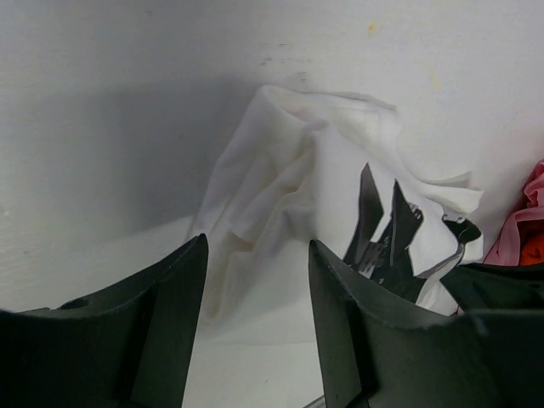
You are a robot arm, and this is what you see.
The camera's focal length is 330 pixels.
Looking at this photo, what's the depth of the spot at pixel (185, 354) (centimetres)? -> 11.6
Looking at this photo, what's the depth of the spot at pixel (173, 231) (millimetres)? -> 164
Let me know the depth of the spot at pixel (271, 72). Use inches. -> 5.8
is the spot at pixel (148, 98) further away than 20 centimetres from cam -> No.
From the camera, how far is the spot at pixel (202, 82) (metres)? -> 0.134
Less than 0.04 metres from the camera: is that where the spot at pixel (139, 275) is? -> No.
